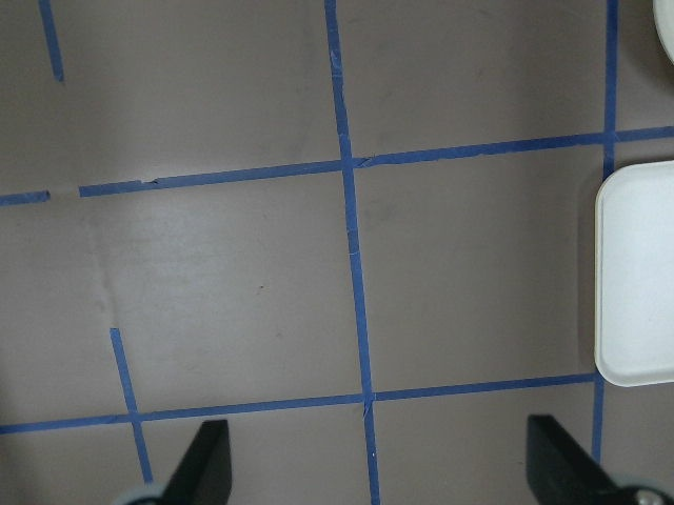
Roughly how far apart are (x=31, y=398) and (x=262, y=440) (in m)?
0.25

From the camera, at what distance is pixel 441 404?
0.51 metres

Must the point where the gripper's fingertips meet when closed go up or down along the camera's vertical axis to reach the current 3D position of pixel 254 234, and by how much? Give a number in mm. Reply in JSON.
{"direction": "up", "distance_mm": 75}

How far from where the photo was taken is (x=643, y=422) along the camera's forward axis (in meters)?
0.51

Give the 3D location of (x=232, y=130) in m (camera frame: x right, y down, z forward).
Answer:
(-0.096, -0.109, 0.441)

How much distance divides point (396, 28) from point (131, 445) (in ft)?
1.62

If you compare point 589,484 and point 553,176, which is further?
point 553,176

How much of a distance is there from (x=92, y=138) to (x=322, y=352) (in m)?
0.30

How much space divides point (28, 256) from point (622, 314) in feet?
1.91

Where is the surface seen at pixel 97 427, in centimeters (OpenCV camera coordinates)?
(-25.6, 18.6, 51.8)

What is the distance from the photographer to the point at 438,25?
417 mm

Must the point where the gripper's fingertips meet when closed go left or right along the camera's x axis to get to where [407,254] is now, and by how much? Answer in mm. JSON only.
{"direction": "right", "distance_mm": 53}

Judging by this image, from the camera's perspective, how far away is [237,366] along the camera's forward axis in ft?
1.64

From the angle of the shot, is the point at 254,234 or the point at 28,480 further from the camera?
the point at 28,480

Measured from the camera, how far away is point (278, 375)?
1.643 feet

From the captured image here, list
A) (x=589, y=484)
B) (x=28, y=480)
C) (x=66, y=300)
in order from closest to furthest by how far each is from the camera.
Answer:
(x=589, y=484) → (x=66, y=300) → (x=28, y=480)

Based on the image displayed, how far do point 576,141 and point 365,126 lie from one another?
0.624 feet

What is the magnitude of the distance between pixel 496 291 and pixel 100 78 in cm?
41.4

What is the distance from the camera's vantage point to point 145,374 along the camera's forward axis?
0.50m

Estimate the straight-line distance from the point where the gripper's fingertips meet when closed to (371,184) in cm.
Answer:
31.6

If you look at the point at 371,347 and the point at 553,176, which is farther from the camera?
the point at 371,347

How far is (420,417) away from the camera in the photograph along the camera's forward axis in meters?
0.51

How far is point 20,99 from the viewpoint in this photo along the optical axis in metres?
0.43

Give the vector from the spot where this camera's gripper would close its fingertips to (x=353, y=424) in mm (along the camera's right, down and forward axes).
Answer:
(3, 123, 354)

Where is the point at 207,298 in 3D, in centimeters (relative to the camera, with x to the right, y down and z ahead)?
(-12.9, 4.5, 48.1)

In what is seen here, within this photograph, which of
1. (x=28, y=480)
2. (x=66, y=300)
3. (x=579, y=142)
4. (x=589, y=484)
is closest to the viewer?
(x=589, y=484)

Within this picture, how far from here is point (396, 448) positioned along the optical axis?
0.52m
